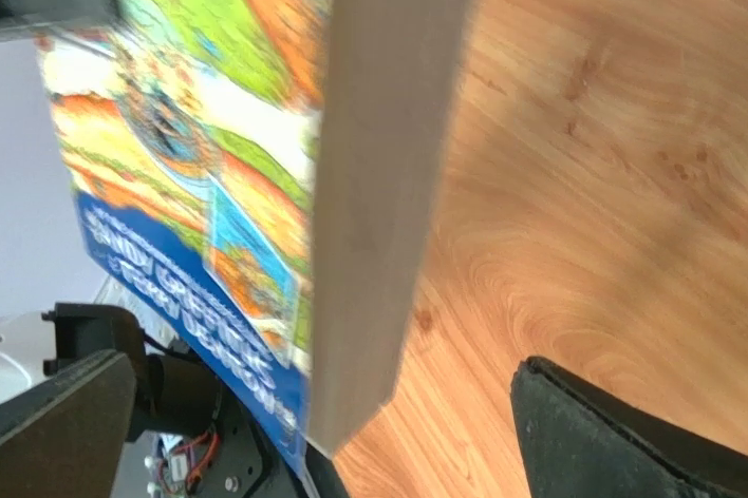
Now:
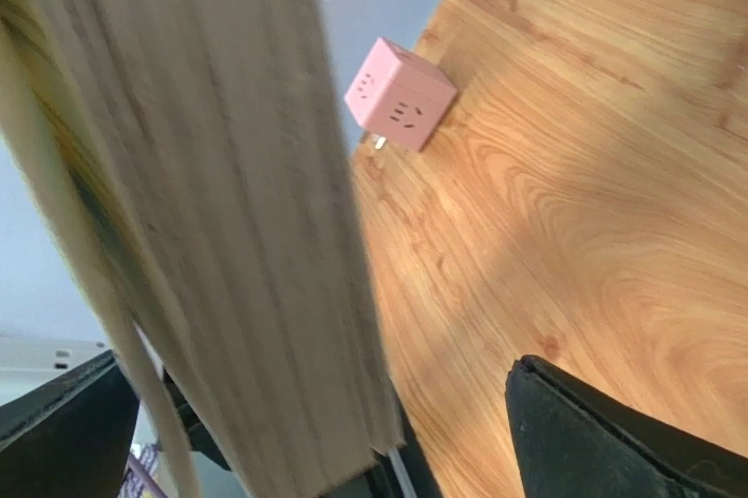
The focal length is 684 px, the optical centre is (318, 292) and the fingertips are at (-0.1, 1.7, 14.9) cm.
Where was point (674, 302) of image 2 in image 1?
[528, 281]
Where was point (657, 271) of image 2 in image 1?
[515, 254]
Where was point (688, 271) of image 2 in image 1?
[539, 255]
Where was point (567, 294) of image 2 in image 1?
[440, 273]
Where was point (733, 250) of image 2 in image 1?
[575, 238]
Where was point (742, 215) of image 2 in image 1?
[582, 209]
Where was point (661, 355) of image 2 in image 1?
[518, 326]
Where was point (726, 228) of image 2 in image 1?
[569, 219]
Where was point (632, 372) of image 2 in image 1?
[494, 341]
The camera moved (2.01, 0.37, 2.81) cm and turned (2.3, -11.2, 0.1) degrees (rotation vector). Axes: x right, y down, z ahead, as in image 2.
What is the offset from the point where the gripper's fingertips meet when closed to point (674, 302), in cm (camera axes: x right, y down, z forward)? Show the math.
In image 1: (528, 281)
Lens distortion: small, but there's too little parallax to triangulate reliably
Depth by eye: about 31.9 cm
Right of the camera: about 16.8 cm
Down from the camera: about 0.5 cm
Offset = (right, down, depth) - fingertips = (16.8, 0.5, 31.9) - (-0.1, 1.7, 14.9) = (16.9, -1.2, 17.0) cm
Would the fingertips close on that exact spot? no
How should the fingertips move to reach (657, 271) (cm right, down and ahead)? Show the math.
In image 1: (515, 254)
Lens distortion: small, but there's too little parallax to triangulate reliably
Depth by eye: about 33.1 cm
Right of the camera: about 16.6 cm
Down from the camera: about -1.0 cm
Offset = (right, down, depth) - fingertips = (16.6, -1.0, 33.1) - (-0.1, 1.7, 14.9) = (16.7, -2.7, 18.2) cm
Would the fingertips close on that exact spot? no
